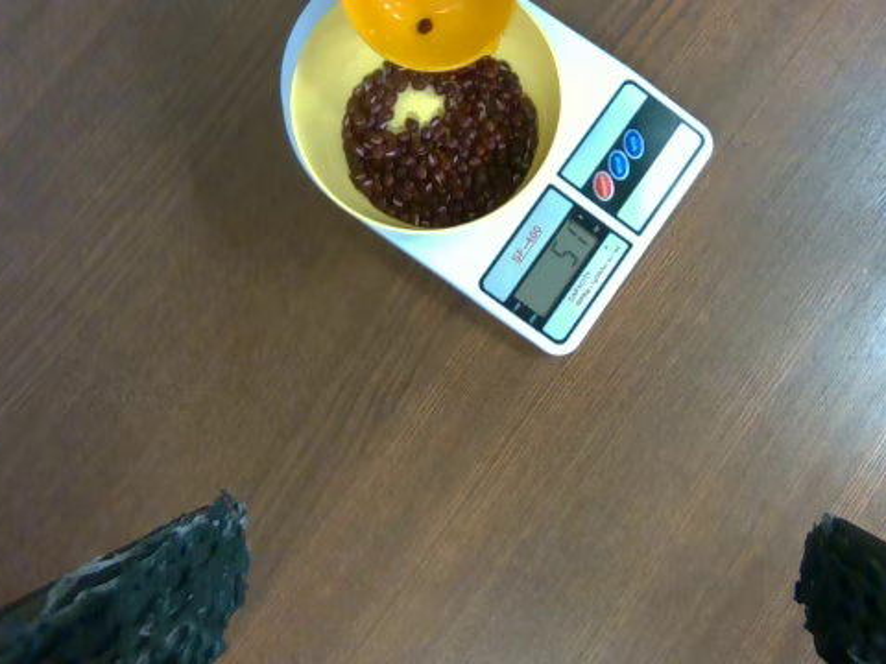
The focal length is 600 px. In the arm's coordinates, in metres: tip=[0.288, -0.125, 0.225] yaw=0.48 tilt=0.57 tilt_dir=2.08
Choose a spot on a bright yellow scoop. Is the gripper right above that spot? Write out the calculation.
Bright yellow scoop: at (432, 35)
Where the gripper would land: (540, 444)
Error right in the image: about -0.042 m
Error up in the image: about 0.162 m
Image right, in the arm's axes = (cos(yaw), sin(yaw)) = (cos(0.48), sin(0.48)) = (0.887, 0.462)
Image up, in the arm's axes = (-sin(yaw), cos(yaw)) = (-0.462, 0.887)
Move = error right * image right + error up * image up = -0.042 * (0.887, 0.462) + 0.162 * (-0.462, 0.887) = (-0.112, 0.124) m
Target = tip + move = (0.288, -0.125) + (-0.112, 0.124) = (0.176, -0.001) m
Length of the move = sqrt((-0.112)^2 + 0.124^2) = 0.167 m
Lined up (within 0.02 m)? 0.167 >= 0.02, so no
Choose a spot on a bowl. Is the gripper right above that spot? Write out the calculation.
Bowl: at (338, 58)
Where the gripper would land: (540, 444)
Error right in the image: about -0.099 m
Error up in the image: about 0.187 m
Image right, in the arm's axes = (cos(yaw), sin(yaw)) = (cos(0.48), sin(0.48)) = (0.887, 0.462)
Image up, in the arm's axes = (-sin(yaw), cos(yaw)) = (-0.462, 0.887)
Move = error right * image right + error up * image up = -0.099 * (0.887, 0.462) + 0.187 * (-0.462, 0.887) = (-0.174, 0.120) m
Target = tip + move = (0.288, -0.125) + (-0.174, 0.120) = (0.114, -0.005) m
Length of the move = sqrt((-0.174)^2 + 0.120^2) = 0.211 m
Lined up (within 0.02 m)? 0.211 >= 0.02, so no
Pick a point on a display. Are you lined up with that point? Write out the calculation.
Display: at (563, 257)
Where the gripper would land: (540, 444)
Error right in the image: about 0.011 m
Error up in the image: about 0.099 m
Image right, in the arm's axes = (cos(yaw), sin(yaw)) = (cos(0.48), sin(0.48)) = (0.887, 0.462)
Image up, in the arm's axes = (-sin(yaw), cos(yaw)) = (-0.462, 0.887)
Move = error right * image right + error up * image up = 0.011 * (0.887, 0.462) + 0.099 * (-0.462, 0.887) = (-0.036, 0.093) m
Target = tip + move = (0.288, -0.125) + (-0.036, 0.093) = (0.252, -0.032) m
Length of the move = sqrt((-0.036)^2 + 0.093^2) = 0.100 m
Lined up (within 0.02 m)? 0.100 >= 0.02, so no
